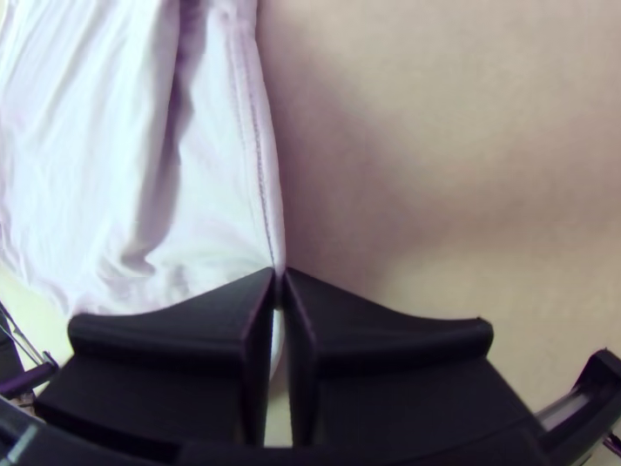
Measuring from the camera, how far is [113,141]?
0.498ft

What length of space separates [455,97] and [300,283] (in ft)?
0.32

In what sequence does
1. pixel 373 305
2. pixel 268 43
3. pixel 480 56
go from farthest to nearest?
pixel 268 43 → pixel 480 56 → pixel 373 305

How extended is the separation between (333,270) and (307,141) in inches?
2.34

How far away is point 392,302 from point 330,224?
46mm

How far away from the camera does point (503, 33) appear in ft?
0.30

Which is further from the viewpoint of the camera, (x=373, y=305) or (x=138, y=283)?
(x=138, y=283)

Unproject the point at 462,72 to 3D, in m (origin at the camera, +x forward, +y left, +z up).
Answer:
(0.104, -0.068, 0.066)

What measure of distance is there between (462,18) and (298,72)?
84 mm

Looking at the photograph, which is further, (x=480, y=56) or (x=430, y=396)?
(x=480, y=56)

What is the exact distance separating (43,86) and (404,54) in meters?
0.32

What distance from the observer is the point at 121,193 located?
0.15 meters

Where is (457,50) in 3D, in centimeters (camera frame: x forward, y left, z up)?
(10.2, -6.7, 7.7)

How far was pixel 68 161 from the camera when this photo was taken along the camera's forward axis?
17.3 centimetres

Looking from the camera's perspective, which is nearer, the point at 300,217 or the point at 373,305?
the point at 373,305

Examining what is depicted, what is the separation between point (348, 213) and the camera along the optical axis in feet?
0.43

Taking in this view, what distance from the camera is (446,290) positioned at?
0.12 m

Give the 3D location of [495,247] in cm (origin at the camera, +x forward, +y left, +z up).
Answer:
(11.4, -8.2, -0.9)

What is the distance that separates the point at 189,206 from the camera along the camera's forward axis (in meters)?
0.14

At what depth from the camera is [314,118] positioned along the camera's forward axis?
0.12m

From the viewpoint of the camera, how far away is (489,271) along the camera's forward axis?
11.7 centimetres

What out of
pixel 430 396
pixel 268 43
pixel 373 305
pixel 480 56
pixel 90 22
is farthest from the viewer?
pixel 90 22

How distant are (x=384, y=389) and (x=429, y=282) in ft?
0.32
